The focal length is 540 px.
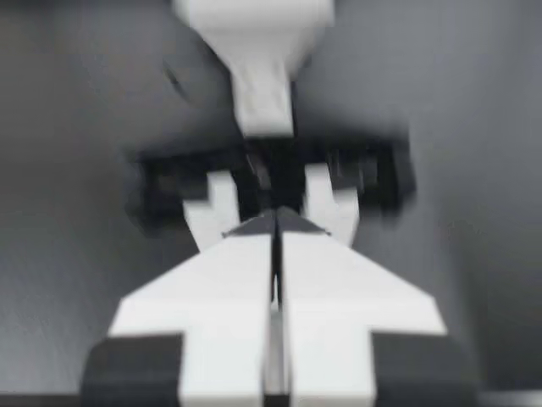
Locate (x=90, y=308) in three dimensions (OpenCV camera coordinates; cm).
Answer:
(-10.8, 5.9, 32.6)

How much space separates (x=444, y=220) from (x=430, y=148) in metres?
0.060

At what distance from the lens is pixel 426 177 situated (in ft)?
1.208

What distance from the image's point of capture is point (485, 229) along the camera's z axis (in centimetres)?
34.4

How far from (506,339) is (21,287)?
0.290m

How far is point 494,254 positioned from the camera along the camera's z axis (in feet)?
1.094

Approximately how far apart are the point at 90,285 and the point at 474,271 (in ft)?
0.776

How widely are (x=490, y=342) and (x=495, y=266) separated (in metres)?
0.050

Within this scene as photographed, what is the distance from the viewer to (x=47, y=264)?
345mm

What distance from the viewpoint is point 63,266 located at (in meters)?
0.344

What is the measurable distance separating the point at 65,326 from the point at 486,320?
0.245 m

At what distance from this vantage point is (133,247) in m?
0.350

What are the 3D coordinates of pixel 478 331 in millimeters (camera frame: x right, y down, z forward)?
(119, 68, 305)

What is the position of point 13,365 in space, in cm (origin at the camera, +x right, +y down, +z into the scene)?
(-14.5, 8.7, 30.5)

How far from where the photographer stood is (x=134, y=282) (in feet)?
1.097

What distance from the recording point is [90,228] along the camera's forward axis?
1.182ft

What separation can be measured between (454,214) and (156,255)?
0.638ft

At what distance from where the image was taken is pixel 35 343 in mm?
313
